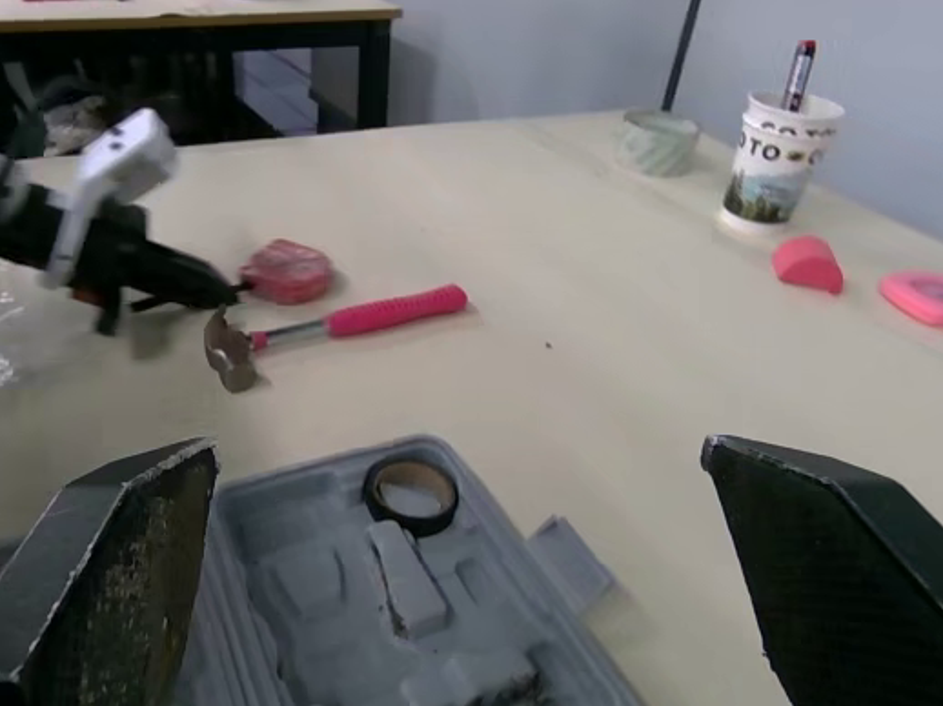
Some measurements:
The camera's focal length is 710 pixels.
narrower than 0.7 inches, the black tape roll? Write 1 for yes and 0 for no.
0

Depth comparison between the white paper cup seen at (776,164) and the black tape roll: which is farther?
white paper cup

